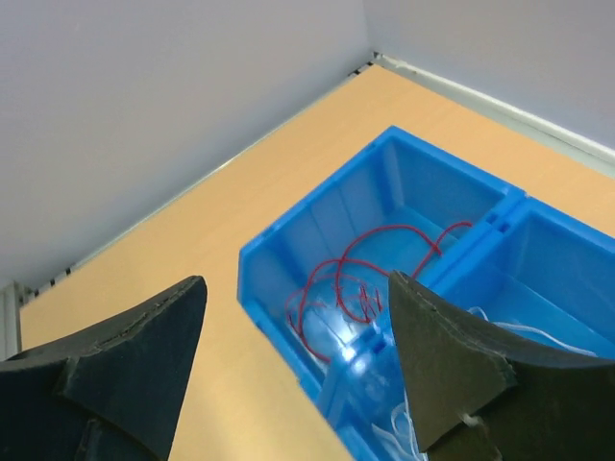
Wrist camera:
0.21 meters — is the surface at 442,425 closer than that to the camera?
Yes.
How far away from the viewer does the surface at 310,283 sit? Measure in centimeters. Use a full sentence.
Relative to the camera, the surface at 310,283 sits at a depth of 42.9 centimeters.
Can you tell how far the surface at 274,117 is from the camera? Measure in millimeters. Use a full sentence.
The estimated depth of the surface at 274,117 from the camera is 675 millimeters.
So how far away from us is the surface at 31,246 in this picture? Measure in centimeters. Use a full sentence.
The z-distance from the camera to the surface at 31,246 is 58.9 centimeters.
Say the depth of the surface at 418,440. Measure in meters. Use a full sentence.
The distance from the camera to the surface at 418,440 is 0.112 meters.
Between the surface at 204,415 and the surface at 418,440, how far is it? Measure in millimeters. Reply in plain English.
Straight-line distance, the surface at 418,440 to the surface at 204,415: 340 millimeters.
